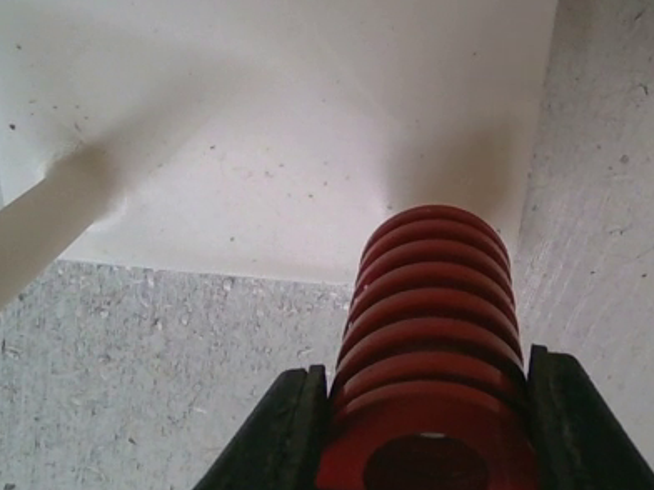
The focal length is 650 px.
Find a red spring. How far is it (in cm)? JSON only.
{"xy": [426, 462], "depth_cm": 8.7}
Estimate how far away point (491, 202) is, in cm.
15.6
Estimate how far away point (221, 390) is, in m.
0.18
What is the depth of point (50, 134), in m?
0.15
